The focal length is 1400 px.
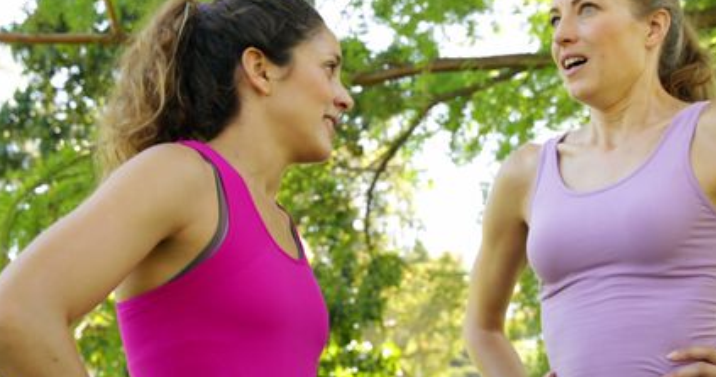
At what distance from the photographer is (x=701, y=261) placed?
8.72ft

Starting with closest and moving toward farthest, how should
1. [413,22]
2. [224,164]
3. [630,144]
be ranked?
[224,164] < [630,144] < [413,22]

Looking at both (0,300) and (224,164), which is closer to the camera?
(0,300)

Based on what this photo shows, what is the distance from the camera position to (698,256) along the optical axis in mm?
2654

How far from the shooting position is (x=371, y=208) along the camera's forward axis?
852cm

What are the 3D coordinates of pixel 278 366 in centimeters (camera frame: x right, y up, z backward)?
(-13, -28, -222)

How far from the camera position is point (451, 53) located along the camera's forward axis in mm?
6557

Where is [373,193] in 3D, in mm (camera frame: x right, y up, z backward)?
(92, -31, -8479)

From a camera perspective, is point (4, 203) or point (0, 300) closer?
point (0, 300)

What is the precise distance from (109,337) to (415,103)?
6.49 ft

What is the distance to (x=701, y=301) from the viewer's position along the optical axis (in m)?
2.66

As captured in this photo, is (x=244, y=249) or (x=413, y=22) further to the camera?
(x=413, y=22)

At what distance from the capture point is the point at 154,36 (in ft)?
8.05

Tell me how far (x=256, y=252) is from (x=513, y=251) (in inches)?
46.4

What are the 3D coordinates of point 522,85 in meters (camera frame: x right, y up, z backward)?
(0.80, 0.51, -6.87)

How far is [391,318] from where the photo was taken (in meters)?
13.6

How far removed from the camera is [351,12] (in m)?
5.89

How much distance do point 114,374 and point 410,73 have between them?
7.83 ft

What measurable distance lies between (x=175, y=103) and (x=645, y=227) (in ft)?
3.00

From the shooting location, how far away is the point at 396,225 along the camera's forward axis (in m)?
8.90

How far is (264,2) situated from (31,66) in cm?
924

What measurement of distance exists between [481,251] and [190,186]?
4.24ft

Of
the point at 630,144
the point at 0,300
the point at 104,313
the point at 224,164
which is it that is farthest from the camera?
the point at 104,313
